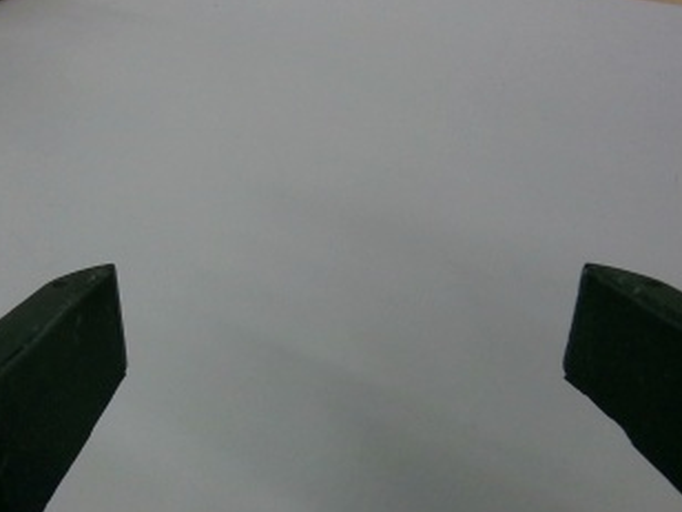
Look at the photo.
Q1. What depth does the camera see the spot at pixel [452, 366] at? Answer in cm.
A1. Its depth is about 16 cm.

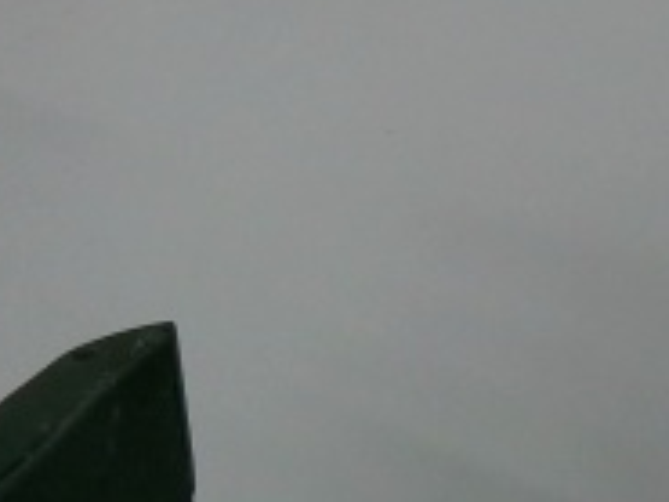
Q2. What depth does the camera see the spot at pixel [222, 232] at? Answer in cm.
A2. Its depth is about 22 cm.

